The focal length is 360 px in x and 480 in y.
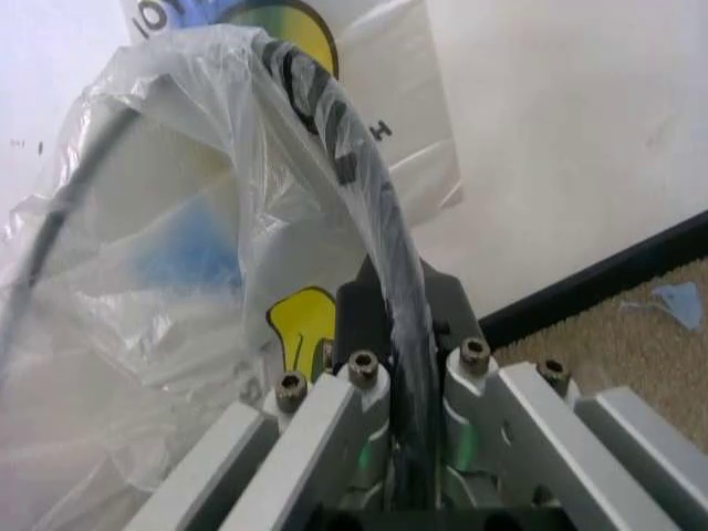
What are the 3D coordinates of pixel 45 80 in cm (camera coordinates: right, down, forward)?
(-28.1, -13.2, 33.0)

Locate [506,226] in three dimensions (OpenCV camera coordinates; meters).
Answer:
(0.187, -0.039, 0.428)

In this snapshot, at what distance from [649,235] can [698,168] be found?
0.070m

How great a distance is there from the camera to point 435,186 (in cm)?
39.8

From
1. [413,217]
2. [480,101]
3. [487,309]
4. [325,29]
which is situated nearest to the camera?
[325,29]

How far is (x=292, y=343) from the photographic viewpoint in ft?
0.545

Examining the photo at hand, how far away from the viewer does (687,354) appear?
40.8 centimetres

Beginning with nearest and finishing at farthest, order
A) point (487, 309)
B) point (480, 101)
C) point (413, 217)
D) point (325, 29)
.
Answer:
point (325, 29) < point (480, 101) < point (413, 217) < point (487, 309)

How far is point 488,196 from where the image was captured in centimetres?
40.8

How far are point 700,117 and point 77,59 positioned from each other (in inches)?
24.20

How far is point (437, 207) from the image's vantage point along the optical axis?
1.349 feet

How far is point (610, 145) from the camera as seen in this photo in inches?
15.04

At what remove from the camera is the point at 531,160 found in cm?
38.9

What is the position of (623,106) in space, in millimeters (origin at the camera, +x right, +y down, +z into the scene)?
(279, -125, 362)

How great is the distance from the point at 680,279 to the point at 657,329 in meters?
0.056

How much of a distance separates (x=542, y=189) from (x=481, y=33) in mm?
158

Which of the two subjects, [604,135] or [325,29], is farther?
[604,135]

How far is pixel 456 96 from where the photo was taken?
0.352m

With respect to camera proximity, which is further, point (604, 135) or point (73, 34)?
point (604, 135)

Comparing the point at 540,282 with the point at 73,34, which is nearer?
the point at 73,34

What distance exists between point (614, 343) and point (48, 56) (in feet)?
2.141

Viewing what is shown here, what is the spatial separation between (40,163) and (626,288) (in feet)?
2.266

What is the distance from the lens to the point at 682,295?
43.4 cm
